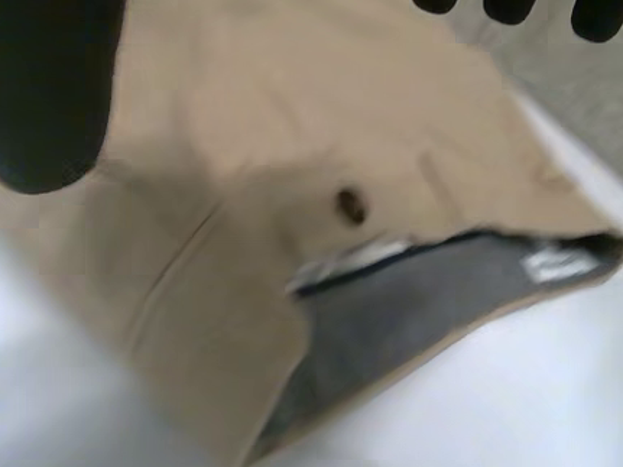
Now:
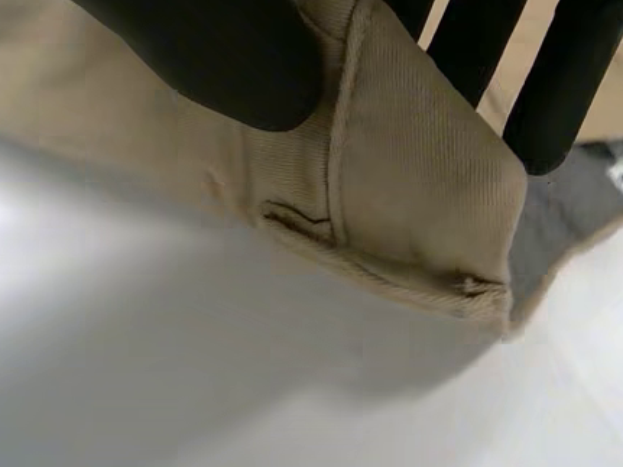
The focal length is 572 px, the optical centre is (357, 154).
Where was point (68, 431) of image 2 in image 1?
out of view
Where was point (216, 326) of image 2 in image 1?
out of view
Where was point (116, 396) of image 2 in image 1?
out of view
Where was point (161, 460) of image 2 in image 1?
out of view
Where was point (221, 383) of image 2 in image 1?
out of view
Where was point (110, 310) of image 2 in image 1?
out of view
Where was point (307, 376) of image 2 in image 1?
out of view
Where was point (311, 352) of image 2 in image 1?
out of view
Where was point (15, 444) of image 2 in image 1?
out of view
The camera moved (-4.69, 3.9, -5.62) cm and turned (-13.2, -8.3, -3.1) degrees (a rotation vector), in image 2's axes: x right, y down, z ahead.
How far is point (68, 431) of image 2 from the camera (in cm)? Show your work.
Same point in image 1: out of view, so can't triangulate
Estimated depth: about 13.6 cm
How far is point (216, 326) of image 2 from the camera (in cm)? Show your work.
Same point in image 1: out of view, so can't triangulate
Estimated depth: about 16.5 cm
